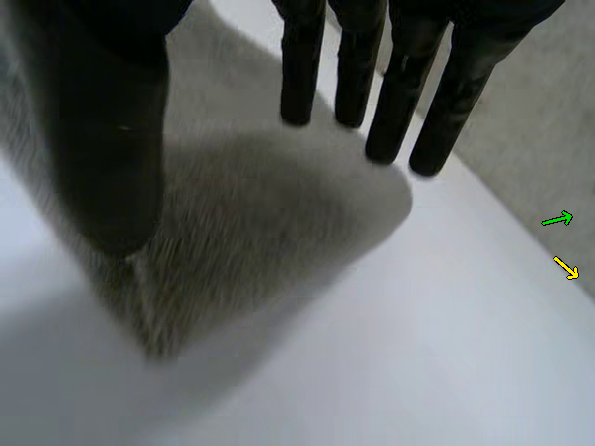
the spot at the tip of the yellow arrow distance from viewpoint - 0.542 m.
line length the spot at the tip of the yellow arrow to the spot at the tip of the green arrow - 0.092 m.
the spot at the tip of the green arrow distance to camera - 0.529 m.
